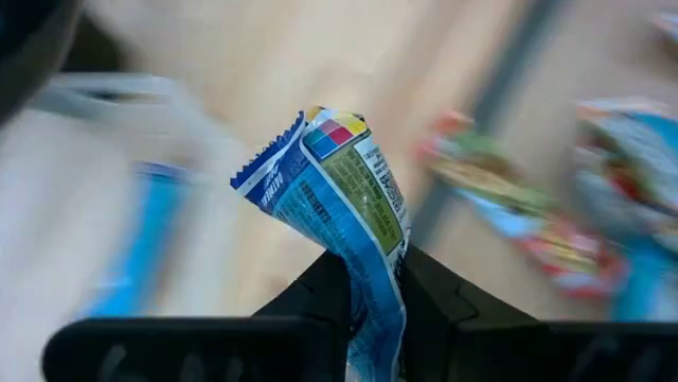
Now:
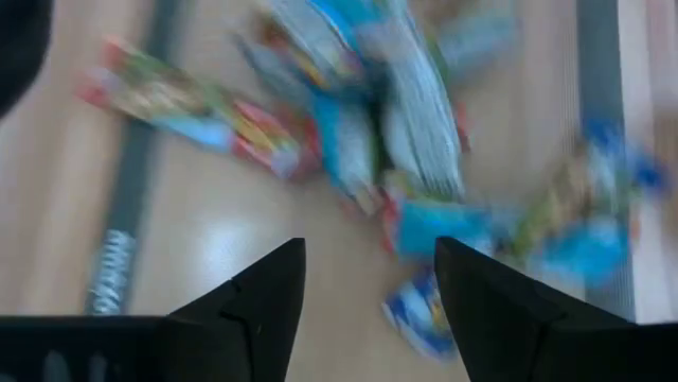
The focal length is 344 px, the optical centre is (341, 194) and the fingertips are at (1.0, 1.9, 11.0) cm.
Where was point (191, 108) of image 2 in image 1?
[502, 196]
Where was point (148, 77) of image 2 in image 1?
[470, 152]
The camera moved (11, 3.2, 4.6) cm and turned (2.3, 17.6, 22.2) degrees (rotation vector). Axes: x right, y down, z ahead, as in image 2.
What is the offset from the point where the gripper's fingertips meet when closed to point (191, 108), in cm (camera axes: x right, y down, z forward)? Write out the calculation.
In image 1: (502, 196)
Lens distortion: small
With the camera's turn undone = (502, 196) rotated by (-2.3, -17.6, -22.2) degrees = (381, 172)
Shift in x = 381 - 191 = 190 px
Pixels from centre = 381 - 341 = 40 px
Depth = (focal length * move right - pixels from centre * move ahead) / shift = (344 * 11 - 40 * 4.6) / 190 = (3784 - 184) / 190 = 3600 / 190 = 18.9 cm
Right of the camera = (x - centre x) * depth / focal length = (191 - 341) * 18.9 / 344 = -8.2 cm
Down from the camera = (y - centre y) * depth / focal length = (108 - 194) * 18.9 / 344 = -4.7 cm
Offset = (right, down, depth) - fingertips = (-8.2, -4.7, 18.9) - (1.0, 1.9, 11.0) = (-9.2, -6.6, 7.9) cm
Between the fingers? no
